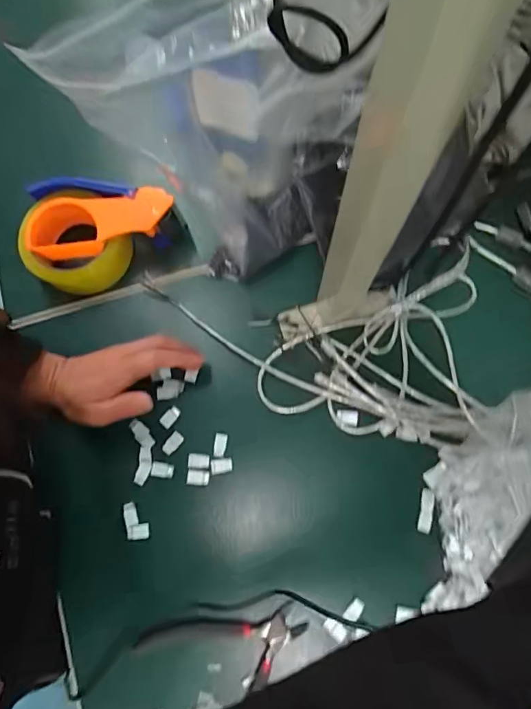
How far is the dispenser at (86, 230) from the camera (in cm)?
49.4
